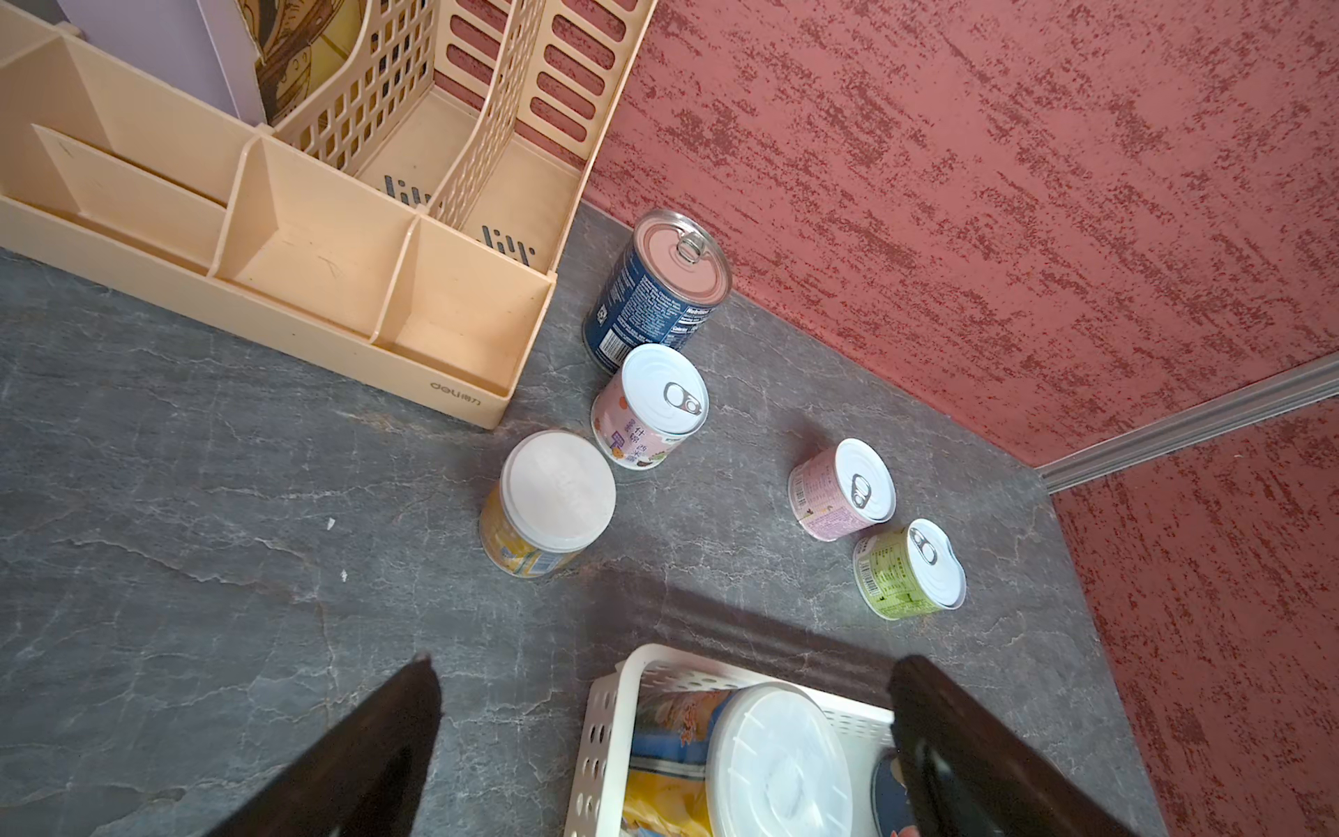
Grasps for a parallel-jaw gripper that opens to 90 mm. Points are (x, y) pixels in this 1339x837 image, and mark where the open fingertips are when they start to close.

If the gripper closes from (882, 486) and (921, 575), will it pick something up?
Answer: No

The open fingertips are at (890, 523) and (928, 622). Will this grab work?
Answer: Yes

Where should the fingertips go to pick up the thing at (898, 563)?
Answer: [[886, 522], [927, 624]]

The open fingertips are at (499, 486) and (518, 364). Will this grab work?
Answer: No

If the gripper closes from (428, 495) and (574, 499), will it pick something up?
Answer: No

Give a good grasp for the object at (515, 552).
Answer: [[490, 453], [598, 555]]

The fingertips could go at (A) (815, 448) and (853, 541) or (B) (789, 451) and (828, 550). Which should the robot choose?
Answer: A

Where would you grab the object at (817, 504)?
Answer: [[817, 446], [864, 539]]

